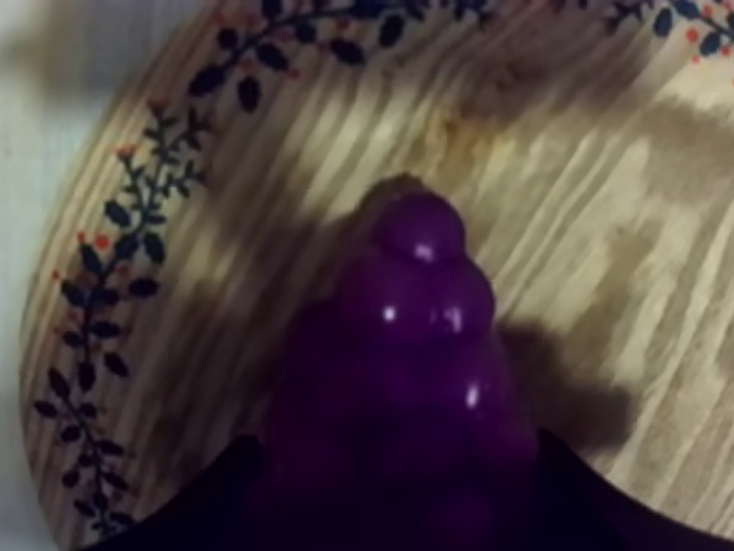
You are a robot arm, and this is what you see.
[request] Find out if the board seen at 708,293 is farther than 20 cm from the camera
Reply YES or NO.
[reply] NO.
[request] Quick one: depth of the spot at pixel 346,224? In centimeters, please.
[reply] 13.5 cm.
[request] How far is the spot at pixel 71,462 from the board seen at 708,293? In centimeters, please.
[reply] 19.2 cm.
[request] From this vantage point, how far off is the spot at pixel 528,283? In centimeters, please.
[reply] 13.8 cm.
[request] How far apart, point to point, are the spot at pixel 616,302 and the spot at pixel 346,224? In centimeters, please.
[reply] 7.2 cm.
[request] In this image, which is closer: the spot at pixel 71,462 or the spot at pixel 674,198?
[reply] The spot at pixel 674,198.
[request] What is the true 3D distance from the spot at pixel 160,320 to the spot at pixel 69,362? In centimeters, please.
[reply] 3.3 cm.
[request] I'd like to know the distance between the spot at pixel 528,283 and the spot at pixel 674,198. In centimeters, please.
[reply] 4.5 cm.
